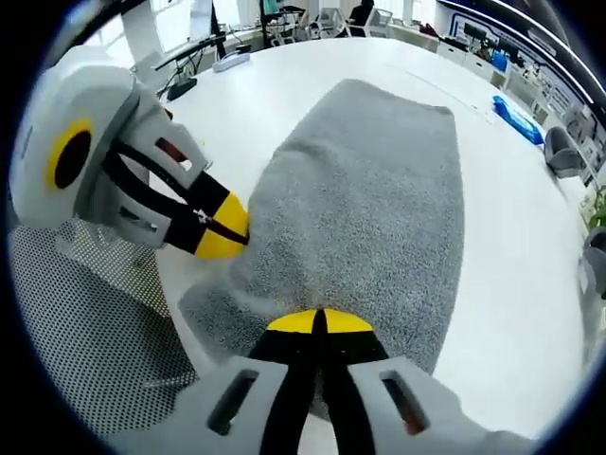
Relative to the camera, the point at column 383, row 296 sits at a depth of 11.6cm.
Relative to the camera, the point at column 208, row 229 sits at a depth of 11.4cm.
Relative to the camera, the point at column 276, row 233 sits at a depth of 13.8cm.
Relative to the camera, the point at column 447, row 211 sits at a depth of 13.8cm.
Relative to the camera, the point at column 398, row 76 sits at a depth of 32.6cm.
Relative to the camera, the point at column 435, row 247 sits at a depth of 12.7cm.
